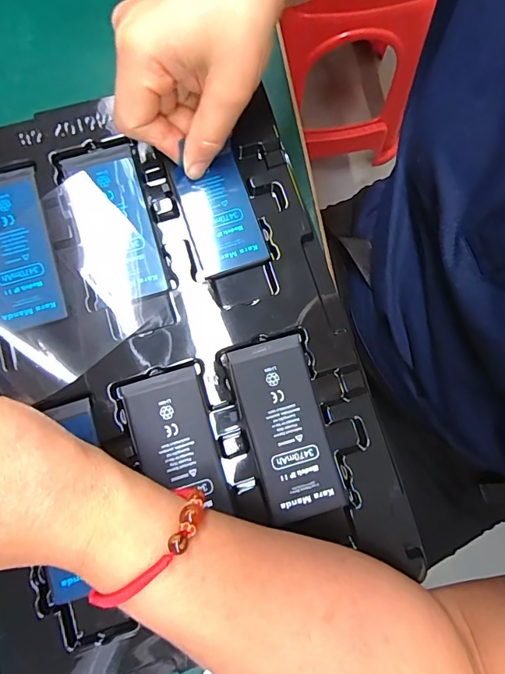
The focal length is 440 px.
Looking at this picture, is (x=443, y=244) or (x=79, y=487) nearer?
(x=79, y=487)

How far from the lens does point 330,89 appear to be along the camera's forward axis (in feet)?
3.90

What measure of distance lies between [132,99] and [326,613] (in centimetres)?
25.9

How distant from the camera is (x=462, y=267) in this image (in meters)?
0.27

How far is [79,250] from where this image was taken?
265mm

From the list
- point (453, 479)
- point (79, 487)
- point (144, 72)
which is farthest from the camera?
point (453, 479)

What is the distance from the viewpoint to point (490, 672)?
199mm

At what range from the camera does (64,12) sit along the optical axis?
1.335 ft

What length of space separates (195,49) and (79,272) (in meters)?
0.14

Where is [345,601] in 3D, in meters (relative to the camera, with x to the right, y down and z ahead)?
(0.040, 0.113, 0.188)

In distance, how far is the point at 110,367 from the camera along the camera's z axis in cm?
25.1

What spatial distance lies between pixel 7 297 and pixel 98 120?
0.406ft

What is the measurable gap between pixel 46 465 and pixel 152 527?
4.8cm

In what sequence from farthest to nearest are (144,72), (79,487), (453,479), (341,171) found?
(341,171) > (453,479) > (144,72) > (79,487)

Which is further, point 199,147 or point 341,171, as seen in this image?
point 341,171

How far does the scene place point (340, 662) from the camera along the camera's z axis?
0.18 m

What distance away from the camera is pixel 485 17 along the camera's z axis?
0.726ft

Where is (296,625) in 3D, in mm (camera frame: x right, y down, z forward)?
(18, 119, 181)

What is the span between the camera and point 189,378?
0.26 meters

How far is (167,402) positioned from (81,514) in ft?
0.29

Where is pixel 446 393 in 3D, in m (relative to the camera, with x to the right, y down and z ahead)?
(0.159, 0.046, 0.358)

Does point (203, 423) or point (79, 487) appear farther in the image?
point (203, 423)
